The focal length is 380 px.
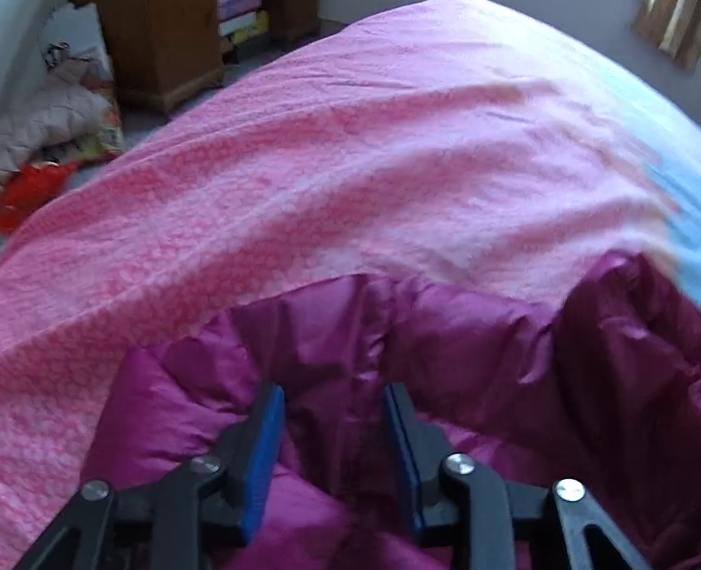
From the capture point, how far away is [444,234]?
0.17 meters

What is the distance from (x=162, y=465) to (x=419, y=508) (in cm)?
6.9

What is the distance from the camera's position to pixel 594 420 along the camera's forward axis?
0.10 meters

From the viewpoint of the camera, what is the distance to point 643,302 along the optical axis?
105mm

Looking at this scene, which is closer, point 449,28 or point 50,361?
point 50,361

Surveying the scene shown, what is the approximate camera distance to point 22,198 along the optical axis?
769 millimetres

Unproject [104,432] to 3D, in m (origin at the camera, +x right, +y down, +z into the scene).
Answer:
(-0.078, 0.046, 0.092)

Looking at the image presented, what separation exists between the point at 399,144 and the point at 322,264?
92 millimetres

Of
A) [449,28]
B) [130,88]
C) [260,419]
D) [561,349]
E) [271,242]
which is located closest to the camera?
[260,419]

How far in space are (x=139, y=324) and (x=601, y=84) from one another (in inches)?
27.75

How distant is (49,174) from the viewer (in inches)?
32.78

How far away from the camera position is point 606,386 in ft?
0.34

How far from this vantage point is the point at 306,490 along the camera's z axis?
10.4cm

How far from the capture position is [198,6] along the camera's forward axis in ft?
3.05

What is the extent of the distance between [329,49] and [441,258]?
271 millimetres

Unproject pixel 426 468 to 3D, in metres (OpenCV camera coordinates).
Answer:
(0.018, 0.041, 0.075)

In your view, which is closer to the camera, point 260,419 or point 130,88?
point 260,419

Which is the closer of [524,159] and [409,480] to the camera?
[409,480]

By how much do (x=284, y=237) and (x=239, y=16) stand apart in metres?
1.60

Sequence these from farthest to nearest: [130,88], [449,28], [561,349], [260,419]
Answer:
[130,88]
[449,28]
[561,349]
[260,419]

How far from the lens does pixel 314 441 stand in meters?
0.12

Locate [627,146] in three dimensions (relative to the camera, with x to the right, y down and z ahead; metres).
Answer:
(0.315, -0.159, 0.313)

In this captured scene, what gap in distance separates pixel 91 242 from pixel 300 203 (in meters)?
0.11
